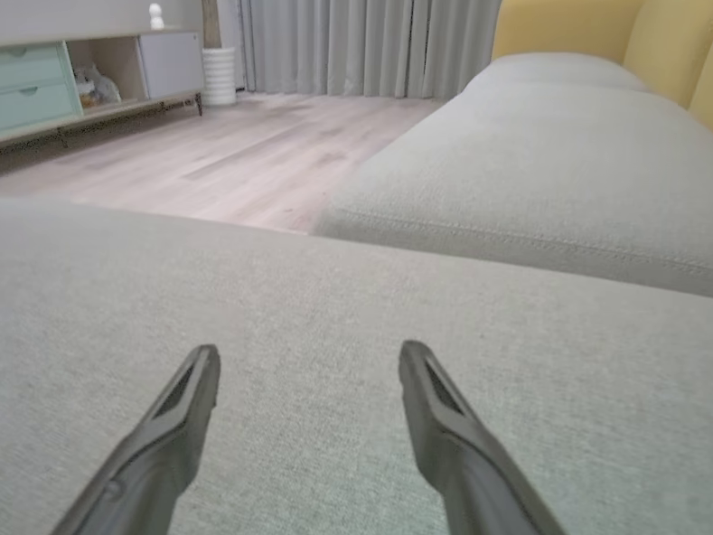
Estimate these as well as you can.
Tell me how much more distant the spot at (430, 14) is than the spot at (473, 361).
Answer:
121.2 inches
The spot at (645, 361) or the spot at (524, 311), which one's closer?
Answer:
the spot at (645, 361)
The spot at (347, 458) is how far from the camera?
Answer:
6.1 inches
